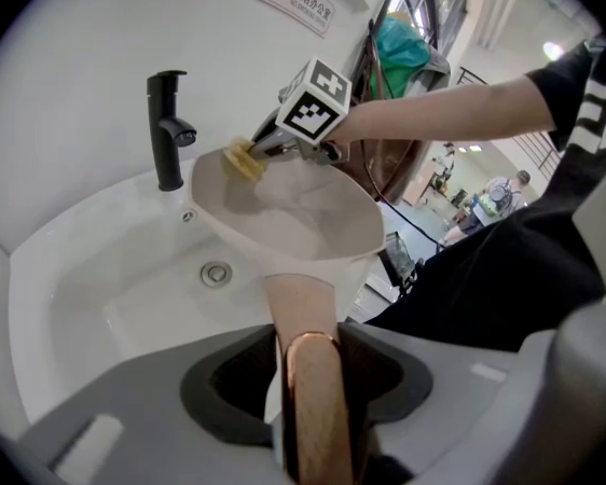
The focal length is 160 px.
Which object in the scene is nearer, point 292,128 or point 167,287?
point 292,128

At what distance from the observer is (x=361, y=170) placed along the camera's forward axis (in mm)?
489

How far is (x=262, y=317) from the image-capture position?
27.8 centimetres

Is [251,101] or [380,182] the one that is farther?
[380,182]

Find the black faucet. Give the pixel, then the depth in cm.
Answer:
(168,128), 13.8 cm

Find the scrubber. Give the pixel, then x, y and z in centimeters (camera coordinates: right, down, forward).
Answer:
[244, 158], at (-10.9, -15.6, 27.5)

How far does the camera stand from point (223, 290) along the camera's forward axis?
0.951 ft

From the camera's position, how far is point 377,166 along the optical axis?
0.464 m

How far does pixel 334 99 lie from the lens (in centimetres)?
15.3

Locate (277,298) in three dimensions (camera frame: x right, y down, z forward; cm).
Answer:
(-1.6, 3.6, 10.2)

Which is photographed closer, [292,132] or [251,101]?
[292,132]

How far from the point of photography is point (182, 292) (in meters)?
0.257

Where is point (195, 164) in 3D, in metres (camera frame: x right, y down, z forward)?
(-0.158, -0.117, 0.202)

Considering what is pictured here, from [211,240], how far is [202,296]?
0.127 metres

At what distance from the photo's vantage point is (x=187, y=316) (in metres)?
0.236

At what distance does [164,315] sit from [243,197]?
0.265 m

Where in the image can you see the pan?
(301,215)

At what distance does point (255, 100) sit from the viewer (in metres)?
0.326

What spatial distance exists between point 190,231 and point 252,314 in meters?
0.199

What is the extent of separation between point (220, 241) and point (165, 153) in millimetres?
212
